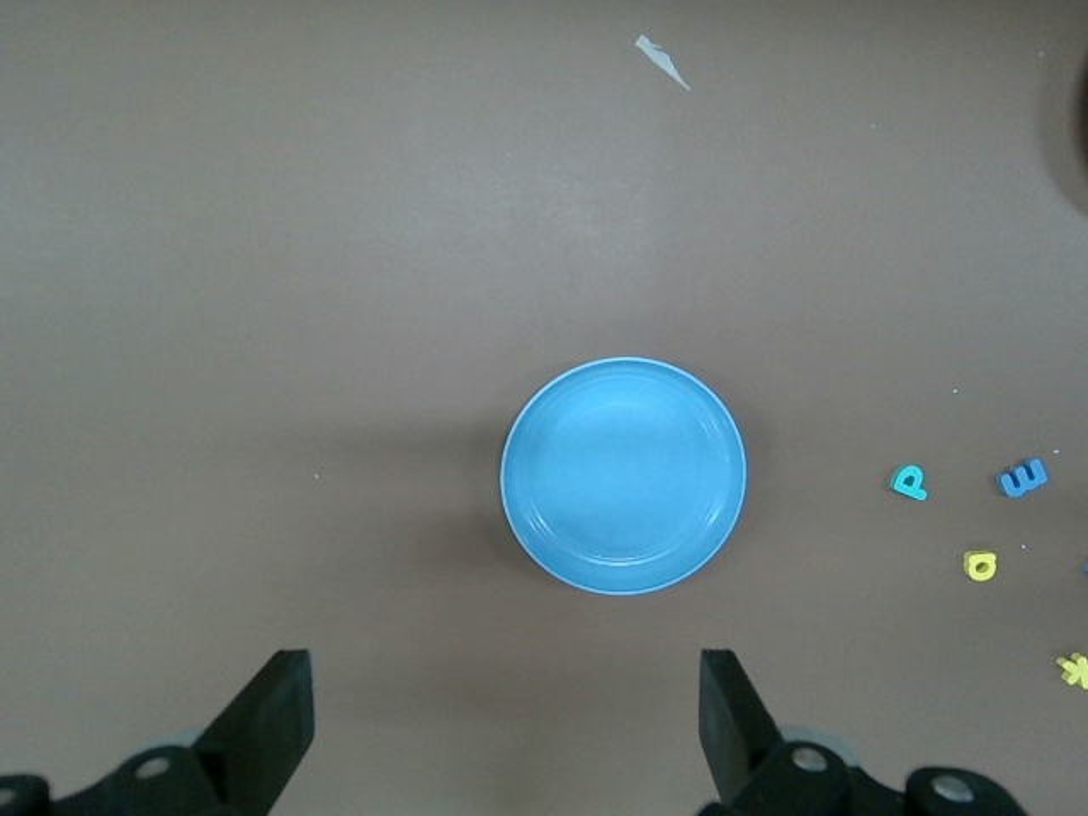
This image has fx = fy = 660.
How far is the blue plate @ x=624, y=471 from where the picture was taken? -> The camera is 54.4 cm from the blue plate @ x=624, y=471.
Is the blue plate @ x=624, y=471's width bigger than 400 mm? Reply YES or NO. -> NO
